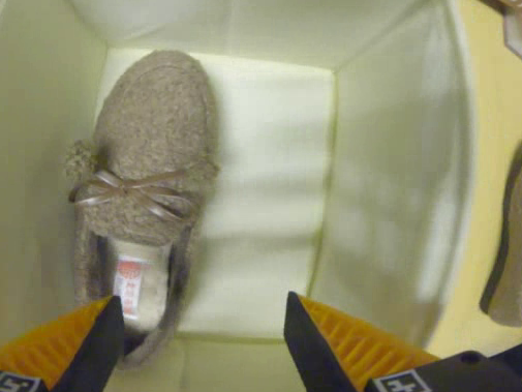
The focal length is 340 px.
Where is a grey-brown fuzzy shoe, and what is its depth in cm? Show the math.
Location: (140, 172)
Endpoints: (72, 190), (199, 221)
Size in pixels = sqrt((199 - 72)**2 + (221 - 190)**2) = 131 px
Real size ~ 7.1 cm
Depth = focal length * real size / size in pixels = 340 * 7.1 / 131 = 18.4 cm
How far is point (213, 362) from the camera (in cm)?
22.3
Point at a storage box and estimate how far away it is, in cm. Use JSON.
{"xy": [314, 20], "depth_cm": 16.8}
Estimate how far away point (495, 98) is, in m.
0.27
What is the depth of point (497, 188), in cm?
27.0
